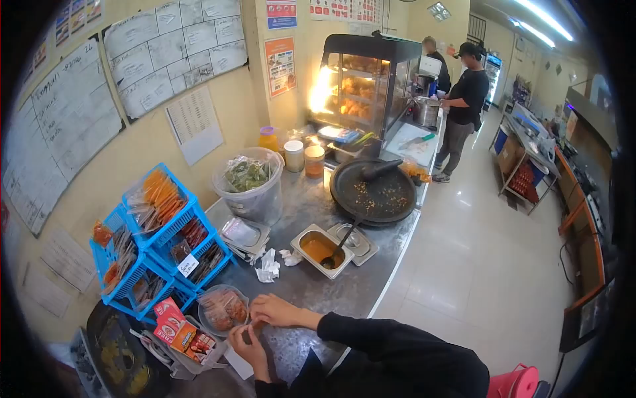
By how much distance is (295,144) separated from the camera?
93.1 cm

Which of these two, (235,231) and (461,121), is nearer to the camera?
(235,231)

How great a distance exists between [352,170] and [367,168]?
69 mm

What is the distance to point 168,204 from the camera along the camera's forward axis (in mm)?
431

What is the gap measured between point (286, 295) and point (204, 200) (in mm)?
599

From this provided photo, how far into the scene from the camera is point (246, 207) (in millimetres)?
650

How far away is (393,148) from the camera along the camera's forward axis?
110.9cm

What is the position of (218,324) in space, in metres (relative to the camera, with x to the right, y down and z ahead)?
(-0.286, 0.384, 0.481)

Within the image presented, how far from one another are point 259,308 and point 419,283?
4.510ft

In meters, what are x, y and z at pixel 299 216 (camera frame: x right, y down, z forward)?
(-0.057, 0.076, 0.823)

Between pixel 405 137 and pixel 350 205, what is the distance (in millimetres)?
719

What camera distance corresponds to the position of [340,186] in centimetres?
84.1

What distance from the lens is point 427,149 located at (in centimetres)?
110.3

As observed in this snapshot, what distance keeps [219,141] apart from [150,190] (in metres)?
0.47

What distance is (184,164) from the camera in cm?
72.3

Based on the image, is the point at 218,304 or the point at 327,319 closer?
the point at 327,319

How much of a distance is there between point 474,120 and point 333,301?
2.10m

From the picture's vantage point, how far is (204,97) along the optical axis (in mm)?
677

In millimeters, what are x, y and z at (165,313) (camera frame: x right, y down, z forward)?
(-432, 338, 406)

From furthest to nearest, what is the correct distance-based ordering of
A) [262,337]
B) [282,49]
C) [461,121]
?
[461,121] > [282,49] > [262,337]

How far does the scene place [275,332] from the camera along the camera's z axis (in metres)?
0.51

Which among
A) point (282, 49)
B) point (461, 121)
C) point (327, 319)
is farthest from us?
point (461, 121)

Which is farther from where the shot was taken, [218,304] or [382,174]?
[382,174]
